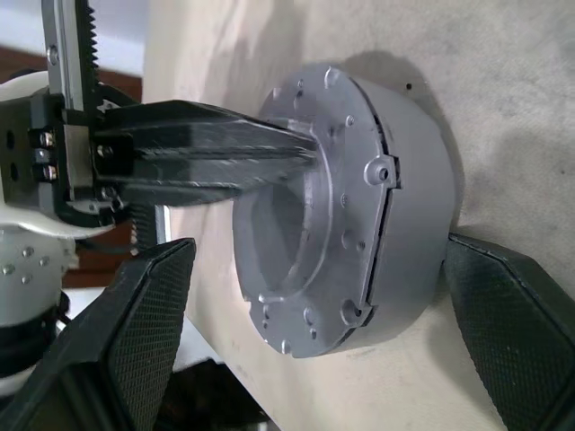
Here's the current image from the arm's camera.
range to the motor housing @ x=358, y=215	3 in
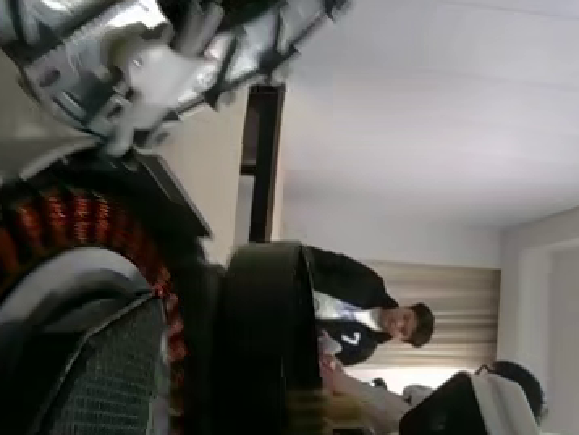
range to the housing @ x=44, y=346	3 in
